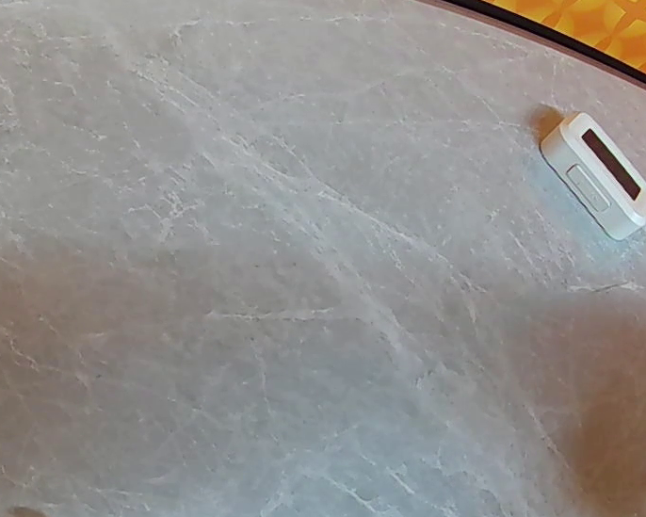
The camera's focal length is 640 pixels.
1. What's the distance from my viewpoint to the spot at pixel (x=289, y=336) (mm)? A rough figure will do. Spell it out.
Two hundred sixty-four millimetres.
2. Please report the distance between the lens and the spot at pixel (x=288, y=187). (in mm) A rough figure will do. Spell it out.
Three hundred three millimetres.
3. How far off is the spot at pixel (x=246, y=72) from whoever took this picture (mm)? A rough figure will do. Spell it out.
Three hundred thirty-one millimetres.
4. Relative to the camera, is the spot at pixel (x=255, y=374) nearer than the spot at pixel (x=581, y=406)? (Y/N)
Y.
